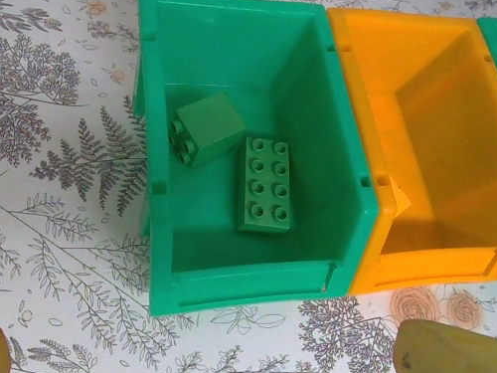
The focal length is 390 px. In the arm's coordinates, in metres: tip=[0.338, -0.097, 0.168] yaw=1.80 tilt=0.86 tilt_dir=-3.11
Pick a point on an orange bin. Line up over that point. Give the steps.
Orange bin: pixel (374, 131)
Where the gripper would land: (142, 352)
Offset right in the image ≈ 0.119 m
Offset up in the image ≈ 0.115 m
Image right, in the arm's axes = (cos(yaw), sin(yaw)) = (cos(1.80), sin(1.80)) = (-0.227, 0.974)
Image up, in the arm's axes = (-sin(yaw), cos(yaw)) = (-0.974, -0.227)
Move = offset right · image right + offset up · image up = 0.119 · (-0.227, 0.974) + 0.115 · (-0.974, -0.227) = (-0.139, 0.090) m
Target = tip + move = (0.338, -0.097) + (-0.139, 0.090) = (0.199, -0.007) m
Length of the move = √((-0.139)² + 0.090²) = 0.166 m
Lined up before moving (within 0.02 m)? 0.166 ≥ 0.02, so no
